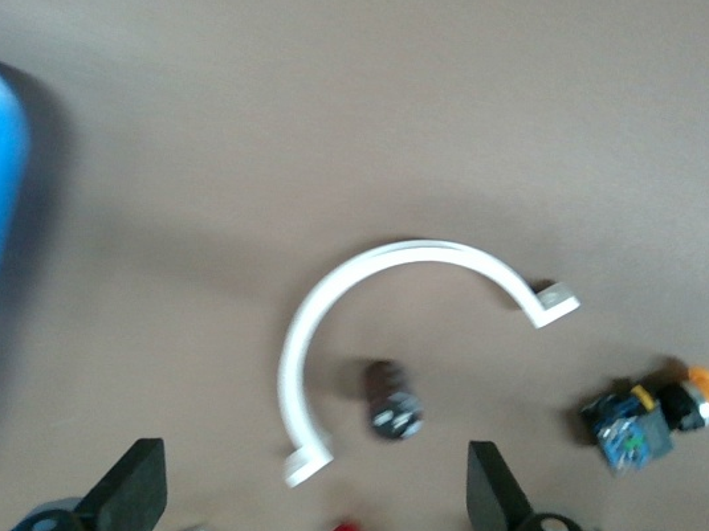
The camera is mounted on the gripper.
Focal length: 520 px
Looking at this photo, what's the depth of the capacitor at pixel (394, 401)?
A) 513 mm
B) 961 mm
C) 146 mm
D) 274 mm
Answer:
D
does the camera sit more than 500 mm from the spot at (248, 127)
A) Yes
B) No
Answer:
B
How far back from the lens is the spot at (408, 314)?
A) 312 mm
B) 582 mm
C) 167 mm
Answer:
A
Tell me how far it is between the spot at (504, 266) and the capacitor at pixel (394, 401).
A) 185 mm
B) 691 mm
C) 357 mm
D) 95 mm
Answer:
D
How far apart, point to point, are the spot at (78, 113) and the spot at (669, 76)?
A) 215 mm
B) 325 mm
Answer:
B
